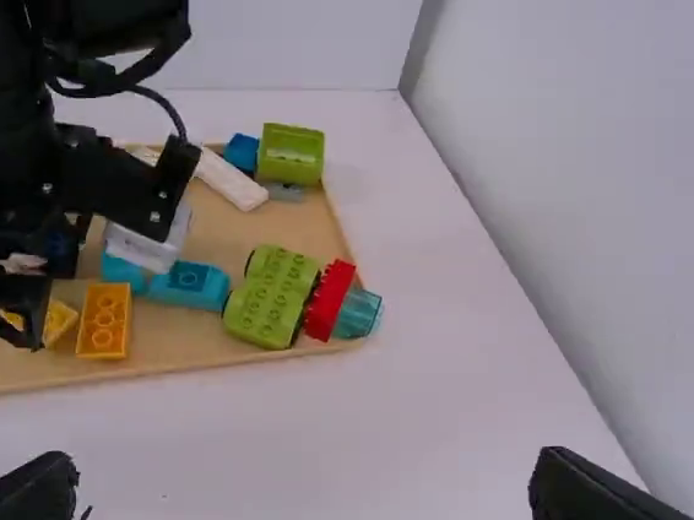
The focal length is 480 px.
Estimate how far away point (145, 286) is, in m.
0.389
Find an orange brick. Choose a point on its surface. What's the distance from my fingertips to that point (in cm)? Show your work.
Where the fingertips would meet: pixel (306, 476), depth ≈ 9.5 cm
Orange brick: pixel (103, 321), depth ≈ 35.8 cm
Forward = object depth − fingertip depth = 35.8 − 9.5 = 26.3 cm
Right of the fingertips ≈ -15.0 cm
Down from the fingertips ≈ -1.9 cm
Straight-line distance = √(forward² + right² + down²) = √(26.3² + (-15.0)² + (-1.9)²) = 30.3 cm
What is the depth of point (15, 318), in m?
0.290
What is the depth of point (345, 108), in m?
0.633
